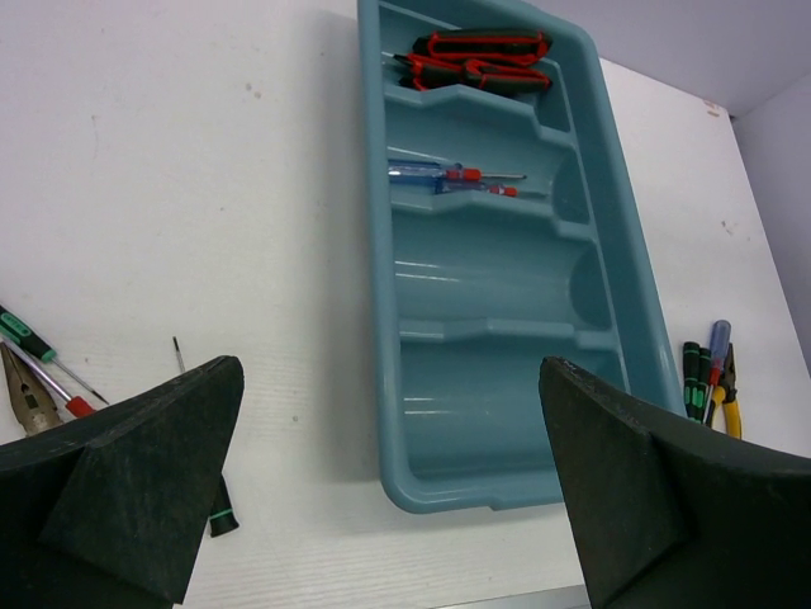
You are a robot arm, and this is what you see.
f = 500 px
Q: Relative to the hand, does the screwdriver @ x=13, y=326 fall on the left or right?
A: left
